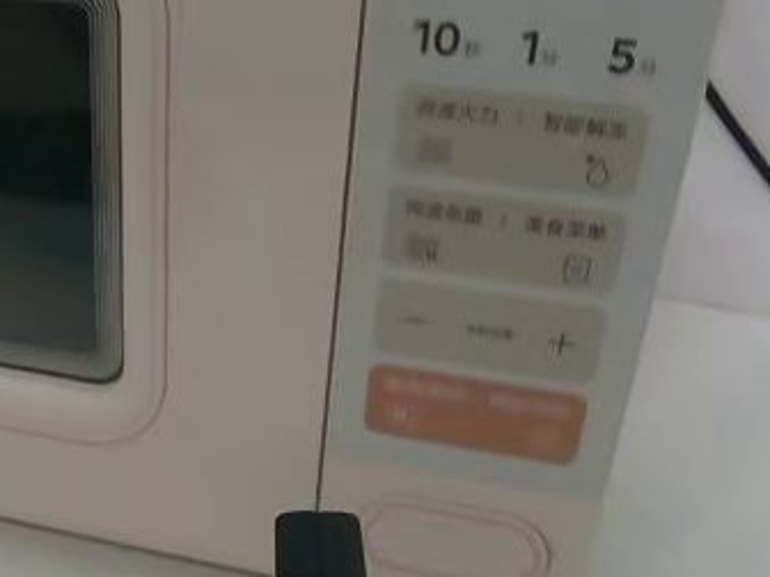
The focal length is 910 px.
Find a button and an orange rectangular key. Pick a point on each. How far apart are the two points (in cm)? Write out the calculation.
Button: pixel (457, 543), depth: about 26.9 cm
Orange rectangular key: pixel (477, 420), depth: about 25.1 cm
Difference in the image plane: about 4.1 cm
Depth difference = 26.9 - 25.1 = 1.8 cm
Straight-line distance = sqrt(difference in the image plane^2 + depth difference^2) = sqrt(4.1^2 + 1.8^2) = 4.5 cm
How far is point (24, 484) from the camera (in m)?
0.303
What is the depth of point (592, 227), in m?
0.224
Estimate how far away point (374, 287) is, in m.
0.244
